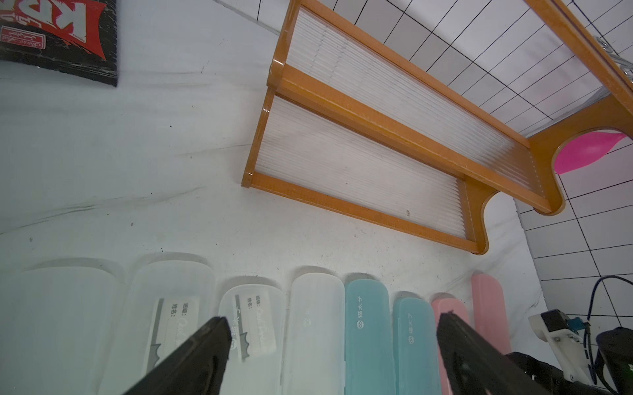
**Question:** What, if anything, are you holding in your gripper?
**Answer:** Nothing that can be seen

**Question:** What distance is the shelf at (342, 204) from the camera at in cm? Number only.
**Answer:** 35.0

**Question:** Who's farther from the camera here, the spot at (359, 140) or the spot at (228, 281)?
**Answer:** spot at (359, 140)

**Question:** the spot at (487, 54) further from lens than the spot at (371, 207)
**Answer:** Yes

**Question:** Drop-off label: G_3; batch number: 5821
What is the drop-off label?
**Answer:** G_3

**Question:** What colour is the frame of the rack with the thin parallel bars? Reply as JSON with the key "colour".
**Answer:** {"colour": "brown"}

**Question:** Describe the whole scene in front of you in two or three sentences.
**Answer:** A white, marble-like surface has a wooden-framed rack with thin parallel bars on it, next to a wall of white tiles. A row of flat, rounded pieces in clear or white, teal and pink lies along the near side, and a black and red package is in the far left corner. Two dark gripper fingers reach in from the bottom of the view, with a device and black cables at the lower right.

**Question:** For the log: distance between the shelf at (342, 204) and the spot at (371, 207) in cm? Number only.
**Answer:** 7.2

